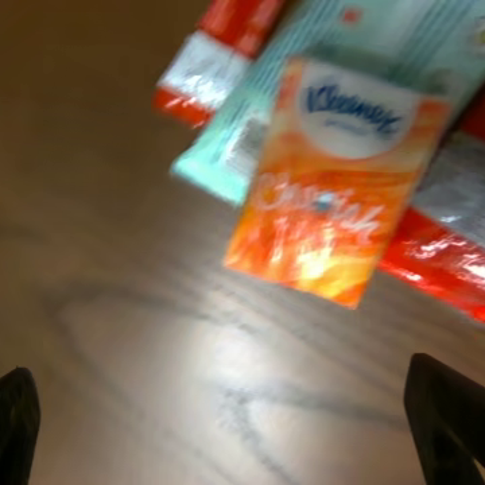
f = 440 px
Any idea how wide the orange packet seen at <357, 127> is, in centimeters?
About 4.7 cm across.
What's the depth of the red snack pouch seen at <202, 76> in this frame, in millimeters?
It's roughly 181 mm from the lens.
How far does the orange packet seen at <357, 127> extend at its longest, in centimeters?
7.1 cm end to end.
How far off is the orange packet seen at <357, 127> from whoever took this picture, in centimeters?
The depth is 13.1 cm.
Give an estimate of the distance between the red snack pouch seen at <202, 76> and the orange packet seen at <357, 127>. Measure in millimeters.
The distance is about 76 mm.
